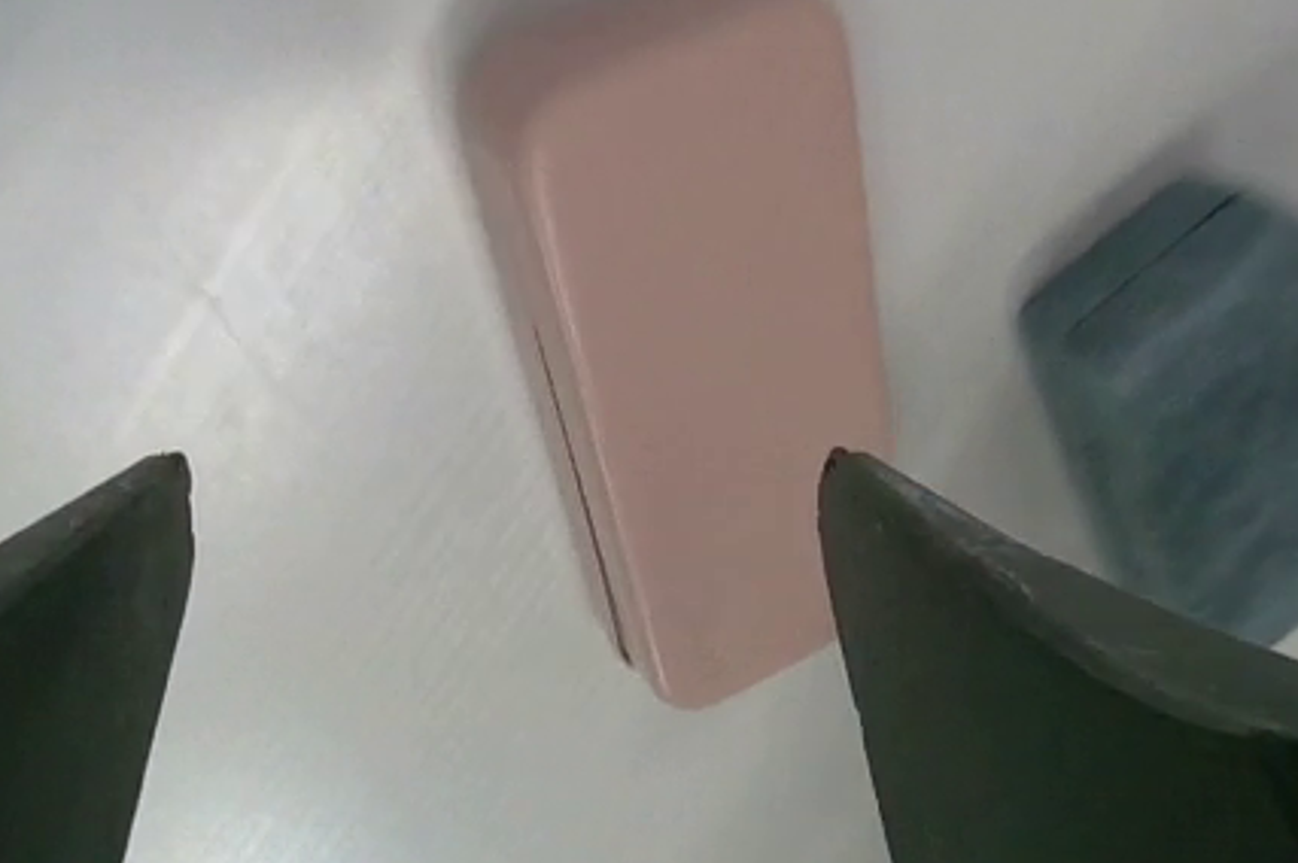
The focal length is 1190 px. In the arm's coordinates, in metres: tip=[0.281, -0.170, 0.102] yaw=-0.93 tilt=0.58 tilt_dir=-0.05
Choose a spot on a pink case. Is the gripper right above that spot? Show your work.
Pink case: pixel (667, 132)
Spot straight below the gripper: (319, 247)
Error right in the image ≈ 0.057 m
Error up in the image ≈ 0.024 m
Image right, in the arm's axes = (cos(yaw), sin(yaw)) = (cos(-0.93), sin(-0.93)) = (0.598, -0.802)
Image up, in the arm's axes = (-sin(yaw), cos(yaw)) = (0.802, 0.598)
Move = error right × image right + error up × image up = 0.057 × (0.598, -0.802) + 0.024 × (0.802, 0.598) = (0.053, -0.031) m
Target = tip + move = (0.281, -0.170) + (0.053, -0.031) = (0.334, -0.201) m
Length of the move = √(0.053² + (-0.031)²) = 0.061 m
Lined up (within 0.02 m)? 0.061 ≥ 0.02, so no
